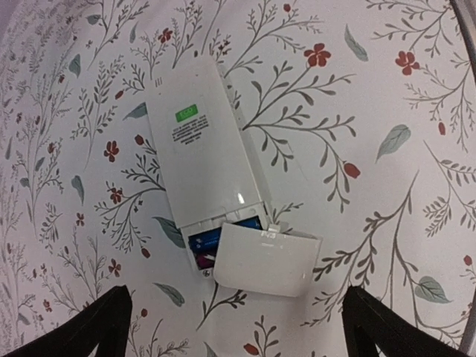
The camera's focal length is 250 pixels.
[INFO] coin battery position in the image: not in the image
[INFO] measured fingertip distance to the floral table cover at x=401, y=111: 14.3 centimetres
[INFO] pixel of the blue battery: x=214, y=239
